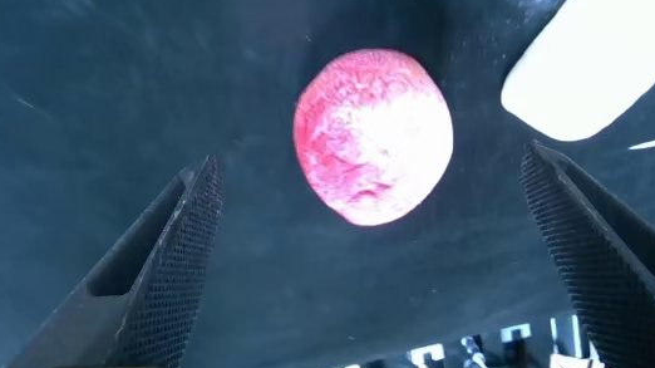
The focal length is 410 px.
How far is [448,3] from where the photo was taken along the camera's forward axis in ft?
0.581

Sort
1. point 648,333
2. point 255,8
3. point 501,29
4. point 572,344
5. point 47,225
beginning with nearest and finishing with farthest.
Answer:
point 648,333
point 255,8
point 501,29
point 47,225
point 572,344

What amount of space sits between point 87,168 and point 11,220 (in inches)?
2.14

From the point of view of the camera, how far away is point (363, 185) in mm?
151

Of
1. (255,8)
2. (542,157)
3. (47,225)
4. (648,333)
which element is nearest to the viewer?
(648,333)

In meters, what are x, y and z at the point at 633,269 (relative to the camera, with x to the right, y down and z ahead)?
(0.058, 0.016, 0.075)

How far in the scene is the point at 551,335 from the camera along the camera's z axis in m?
0.458

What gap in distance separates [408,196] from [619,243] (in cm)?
8.0

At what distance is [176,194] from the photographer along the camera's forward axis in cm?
10.0

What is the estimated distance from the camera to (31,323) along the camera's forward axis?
0.878ft

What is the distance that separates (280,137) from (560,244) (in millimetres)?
141

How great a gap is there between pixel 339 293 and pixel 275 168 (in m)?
0.126

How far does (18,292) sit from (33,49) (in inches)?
6.31

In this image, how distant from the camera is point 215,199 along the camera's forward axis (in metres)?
0.114

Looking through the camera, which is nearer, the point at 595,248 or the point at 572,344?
the point at 595,248

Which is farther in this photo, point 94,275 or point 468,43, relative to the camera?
point 468,43

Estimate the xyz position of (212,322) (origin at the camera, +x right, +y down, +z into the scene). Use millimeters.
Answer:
(-83, 100, 298)

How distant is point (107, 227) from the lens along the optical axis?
0.227 metres

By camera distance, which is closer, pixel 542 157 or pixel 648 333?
pixel 648 333

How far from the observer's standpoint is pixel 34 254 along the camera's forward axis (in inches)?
9.09

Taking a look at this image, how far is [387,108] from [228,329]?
23.4 cm

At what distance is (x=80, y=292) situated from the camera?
7.5cm

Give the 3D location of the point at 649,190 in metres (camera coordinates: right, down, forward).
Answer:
(0.234, 0.005, 0.285)
